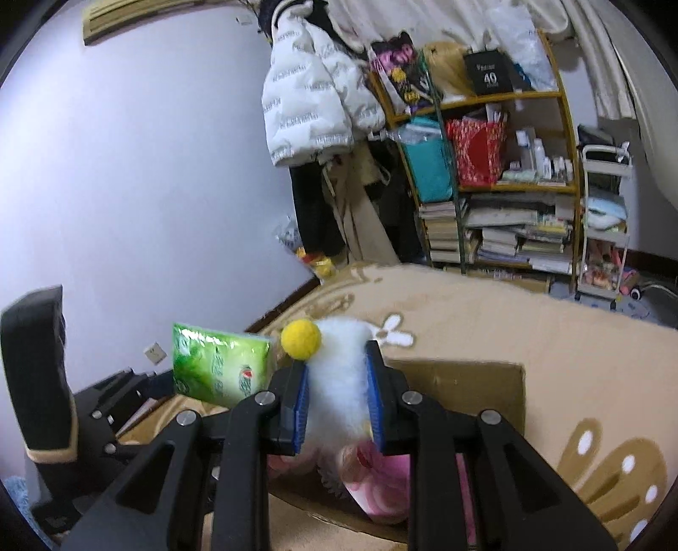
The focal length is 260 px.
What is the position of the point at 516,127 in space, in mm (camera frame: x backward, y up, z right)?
(-721, 609, 709)

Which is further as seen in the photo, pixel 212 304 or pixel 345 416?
pixel 212 304

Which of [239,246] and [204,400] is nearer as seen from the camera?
[204,400]

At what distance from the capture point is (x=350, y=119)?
768 mm

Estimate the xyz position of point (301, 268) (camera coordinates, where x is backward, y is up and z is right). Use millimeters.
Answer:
(-1395, 67, -194)

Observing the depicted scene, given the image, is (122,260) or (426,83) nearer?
(426,83)

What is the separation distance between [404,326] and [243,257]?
3.252ft

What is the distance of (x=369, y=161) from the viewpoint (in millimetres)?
1030

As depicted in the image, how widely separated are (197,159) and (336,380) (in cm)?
122.7

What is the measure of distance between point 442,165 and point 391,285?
581mm

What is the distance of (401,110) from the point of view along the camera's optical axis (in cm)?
82.3

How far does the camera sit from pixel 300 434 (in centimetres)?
7.5

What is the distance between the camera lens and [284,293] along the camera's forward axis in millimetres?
1370

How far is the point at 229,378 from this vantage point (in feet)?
0.467

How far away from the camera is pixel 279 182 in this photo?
1.226 m

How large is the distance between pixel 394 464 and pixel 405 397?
85mm

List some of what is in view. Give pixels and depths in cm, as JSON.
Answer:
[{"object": "white plush", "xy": [339, 382], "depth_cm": 10.7}, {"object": "yellow pompom", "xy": [301, 339], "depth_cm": 10.7}]

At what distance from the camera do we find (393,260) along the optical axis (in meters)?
1.161
